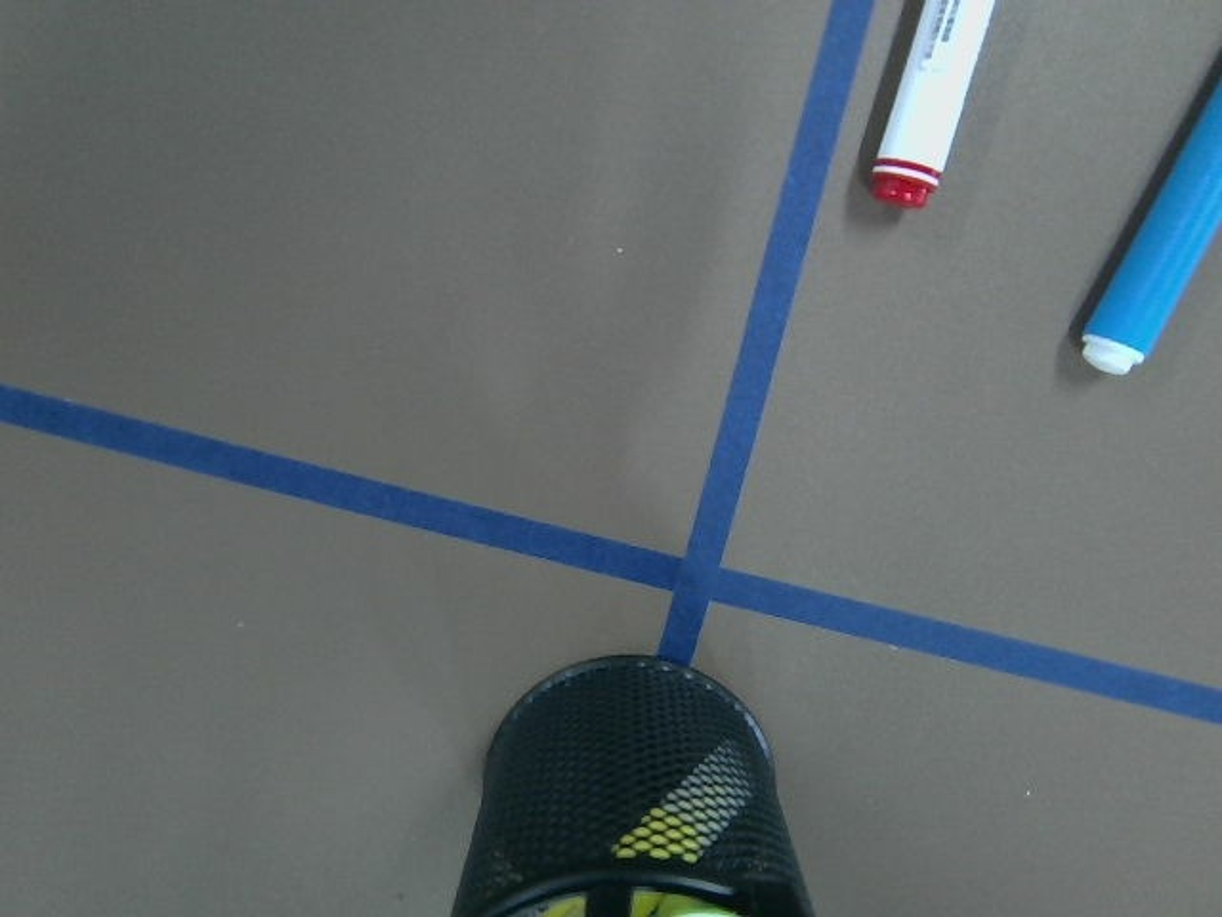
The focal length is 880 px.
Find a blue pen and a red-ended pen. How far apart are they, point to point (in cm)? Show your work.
Blue pen: at (1177, 230), depth ≈ 21.1 cm
Red-ended pen: at (905, 151), depth ≈ 20.7 cm
Offset across the image ≈ 6.9 cm
Depth offset = 21.1 - 20.7 = 0.4 cm
Straight-line distance = √(offset across the image² + depth offset²) = √(6.9² + 0.4²) = 6.9 cm
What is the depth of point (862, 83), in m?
0.21
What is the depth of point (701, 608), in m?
0.24
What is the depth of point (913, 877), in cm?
25.7
